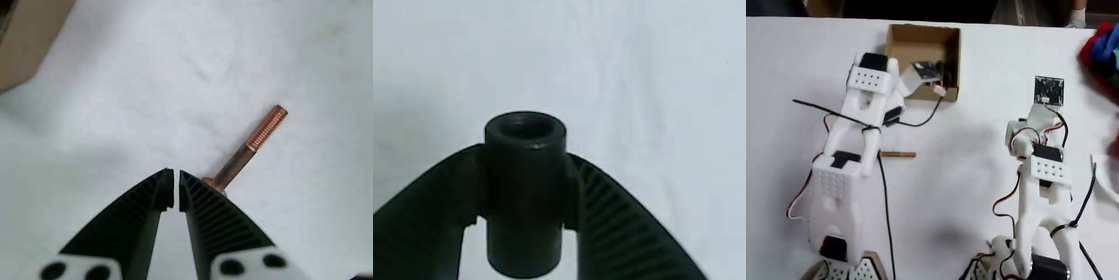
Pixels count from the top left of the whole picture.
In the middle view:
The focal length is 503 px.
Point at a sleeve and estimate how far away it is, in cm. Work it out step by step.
Location: (526, 209)
Endpoints: (528, 111), (528, 278)
Apparent span = 278 - 111 = 167 px
Real span ≈ 4.4 cm
Depth = focal length × real span / apparent span = 503 × 4.4 / 167 = 13.3 cm
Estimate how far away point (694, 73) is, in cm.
20.2
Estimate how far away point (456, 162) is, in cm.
12.6
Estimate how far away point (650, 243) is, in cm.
9.7
